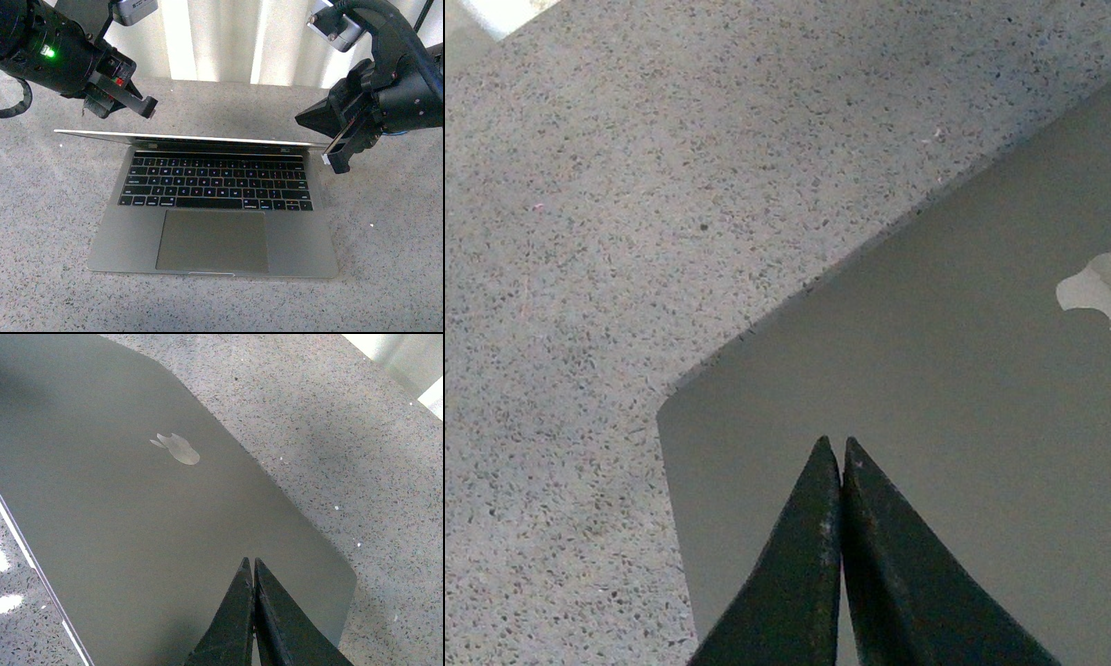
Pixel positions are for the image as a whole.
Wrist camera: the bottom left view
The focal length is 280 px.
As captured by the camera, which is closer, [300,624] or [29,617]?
[300,624]

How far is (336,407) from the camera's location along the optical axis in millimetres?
317

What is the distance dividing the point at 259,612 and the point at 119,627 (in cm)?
7.8

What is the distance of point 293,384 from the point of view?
32.7 centimetres

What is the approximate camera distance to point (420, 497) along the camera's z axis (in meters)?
0.281

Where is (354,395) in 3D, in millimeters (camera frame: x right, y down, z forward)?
(158, -128, 325)

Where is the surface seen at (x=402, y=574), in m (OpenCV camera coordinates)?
(0.167, 0.065, 0.251)

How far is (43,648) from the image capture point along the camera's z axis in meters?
0.215

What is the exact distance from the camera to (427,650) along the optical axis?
0.229 meters

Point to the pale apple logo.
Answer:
[176,448]

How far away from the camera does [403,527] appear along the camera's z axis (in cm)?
26.8

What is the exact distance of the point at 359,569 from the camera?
25.1cm

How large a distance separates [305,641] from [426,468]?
1.025ft

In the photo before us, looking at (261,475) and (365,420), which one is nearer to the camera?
(261,475)

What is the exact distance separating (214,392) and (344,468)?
0.168m

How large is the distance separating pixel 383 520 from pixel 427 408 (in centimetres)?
16.5

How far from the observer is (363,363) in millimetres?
345
